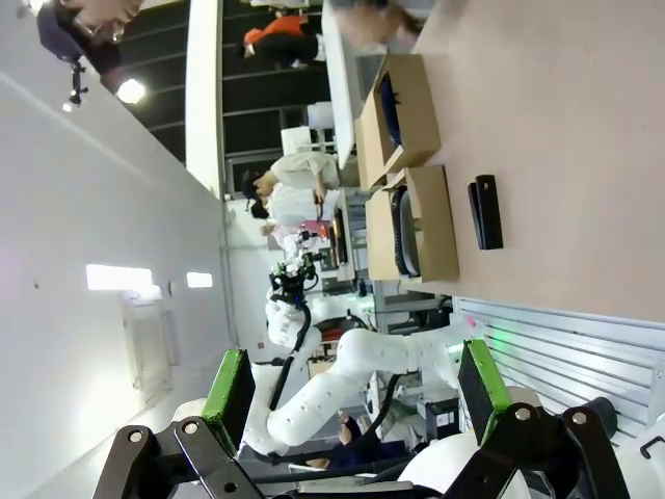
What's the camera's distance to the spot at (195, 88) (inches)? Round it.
207
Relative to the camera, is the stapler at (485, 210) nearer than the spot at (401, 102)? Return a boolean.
True
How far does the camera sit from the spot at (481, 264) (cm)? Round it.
66
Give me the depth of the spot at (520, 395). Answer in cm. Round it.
10
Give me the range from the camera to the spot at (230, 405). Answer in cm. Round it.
11
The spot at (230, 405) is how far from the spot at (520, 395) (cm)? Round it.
9
